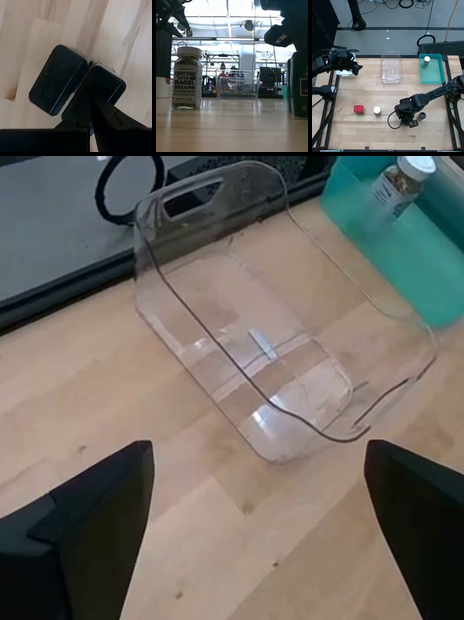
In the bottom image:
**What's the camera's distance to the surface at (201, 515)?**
It's roughly 35.0 cm from the lens.

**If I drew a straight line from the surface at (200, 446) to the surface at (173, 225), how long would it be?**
Around 20.7 cm, point to point.

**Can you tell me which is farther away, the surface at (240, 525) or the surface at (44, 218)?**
I think the surface at (44, 218).

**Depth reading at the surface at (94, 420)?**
That's 35.4 cm.

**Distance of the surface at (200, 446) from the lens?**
Roughly 37.6 cm from the viewpoint.

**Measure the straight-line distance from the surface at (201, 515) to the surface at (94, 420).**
Somewhere around 12.2 cm.

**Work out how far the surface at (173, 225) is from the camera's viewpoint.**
It's about 38.9 cm away.

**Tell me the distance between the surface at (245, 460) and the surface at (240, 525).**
My estimate is 5.8 cm.

